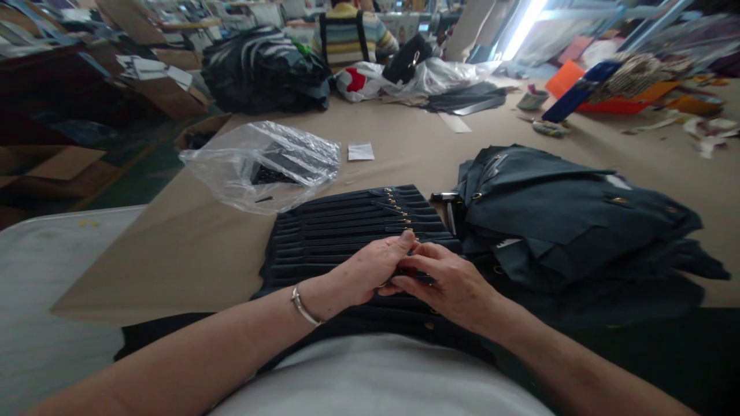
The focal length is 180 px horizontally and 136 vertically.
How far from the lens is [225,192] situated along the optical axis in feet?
1.288

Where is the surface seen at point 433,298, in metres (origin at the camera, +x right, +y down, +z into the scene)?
(0.064, 0.122, 0.188)

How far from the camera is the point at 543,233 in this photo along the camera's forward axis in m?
0.278

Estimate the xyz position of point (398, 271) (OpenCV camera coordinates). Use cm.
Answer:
(3.4, 10.4, 23.3)

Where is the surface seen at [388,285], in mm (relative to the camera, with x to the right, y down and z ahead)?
(20, 118, 216)

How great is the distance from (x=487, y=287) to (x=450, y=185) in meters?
0.348

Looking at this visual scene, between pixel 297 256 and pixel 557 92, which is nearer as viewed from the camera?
pixel 297 256

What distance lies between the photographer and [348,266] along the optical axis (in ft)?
0.632

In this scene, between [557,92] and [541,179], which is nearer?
[541,179]

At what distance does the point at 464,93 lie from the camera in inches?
29.93

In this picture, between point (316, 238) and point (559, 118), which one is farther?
point (559, 118)

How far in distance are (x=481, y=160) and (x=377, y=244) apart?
431mm

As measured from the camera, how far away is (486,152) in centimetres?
47.2

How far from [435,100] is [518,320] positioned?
3.067ft

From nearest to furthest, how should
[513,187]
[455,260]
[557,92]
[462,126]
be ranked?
[455,260], [513,187], [462,126], [557,92]

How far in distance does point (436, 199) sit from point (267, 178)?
436 mm

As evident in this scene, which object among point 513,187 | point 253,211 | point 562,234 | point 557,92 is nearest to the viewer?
point 562,234

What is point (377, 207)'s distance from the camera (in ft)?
1.179

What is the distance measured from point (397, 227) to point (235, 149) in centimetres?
34.8

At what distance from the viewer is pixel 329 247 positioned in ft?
1.003

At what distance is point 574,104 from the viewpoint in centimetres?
61.1

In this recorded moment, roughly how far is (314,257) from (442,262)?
19.6 cm

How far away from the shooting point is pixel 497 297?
0.607 ft
